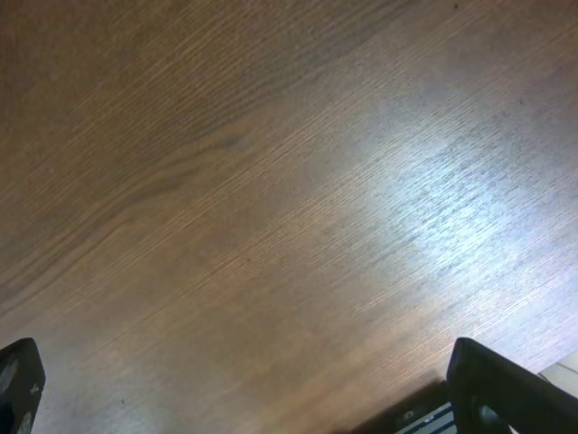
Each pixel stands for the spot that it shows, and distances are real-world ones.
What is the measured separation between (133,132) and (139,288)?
0.124 meters

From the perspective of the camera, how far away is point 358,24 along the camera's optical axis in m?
0.260

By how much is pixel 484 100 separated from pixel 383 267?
0.481 ft

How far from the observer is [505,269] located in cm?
36.2

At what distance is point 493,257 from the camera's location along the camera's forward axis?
1.163ft

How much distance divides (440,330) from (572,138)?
0.631ft

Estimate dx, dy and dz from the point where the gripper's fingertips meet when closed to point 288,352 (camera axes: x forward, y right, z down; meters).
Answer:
(0.259, 0.009, 0.087)

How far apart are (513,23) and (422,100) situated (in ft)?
0.250

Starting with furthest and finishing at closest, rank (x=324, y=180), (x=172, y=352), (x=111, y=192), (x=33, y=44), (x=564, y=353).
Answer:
(x=564, y=353), (x=172, y=352), (x=324, y=180), (x=111, y=192), (x=33, y=44)

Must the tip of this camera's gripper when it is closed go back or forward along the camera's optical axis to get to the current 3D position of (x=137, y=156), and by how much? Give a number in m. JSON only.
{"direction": "forward", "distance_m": 0.169}

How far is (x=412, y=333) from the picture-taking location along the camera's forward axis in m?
0.372

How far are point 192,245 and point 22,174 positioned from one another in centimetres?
12.9

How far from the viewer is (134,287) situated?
0.985ft

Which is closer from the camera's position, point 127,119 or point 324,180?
point 127,119

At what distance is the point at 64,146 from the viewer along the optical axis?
0.251 meters

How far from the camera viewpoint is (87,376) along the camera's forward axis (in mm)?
324

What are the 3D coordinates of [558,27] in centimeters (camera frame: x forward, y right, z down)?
(28.7, 18.4, -13.1)

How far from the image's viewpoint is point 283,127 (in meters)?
0.276

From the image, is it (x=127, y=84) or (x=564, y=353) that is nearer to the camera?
(x=127, y=84)

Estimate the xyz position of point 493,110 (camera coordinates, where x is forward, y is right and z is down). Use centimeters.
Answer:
(30.2, 14.9, -7.8)

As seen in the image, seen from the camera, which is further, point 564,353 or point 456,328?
point 564,353

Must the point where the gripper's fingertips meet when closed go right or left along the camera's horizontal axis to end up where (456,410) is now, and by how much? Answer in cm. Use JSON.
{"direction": "right", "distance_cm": 4.9}

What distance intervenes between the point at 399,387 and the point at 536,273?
16.5cm

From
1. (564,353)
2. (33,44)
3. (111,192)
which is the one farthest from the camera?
(564,353)

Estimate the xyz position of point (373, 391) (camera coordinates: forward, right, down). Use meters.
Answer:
(0.392, 0.082, 0.171)

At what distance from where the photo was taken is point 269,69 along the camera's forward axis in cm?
25.9

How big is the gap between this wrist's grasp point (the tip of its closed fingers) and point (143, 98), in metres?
0.211
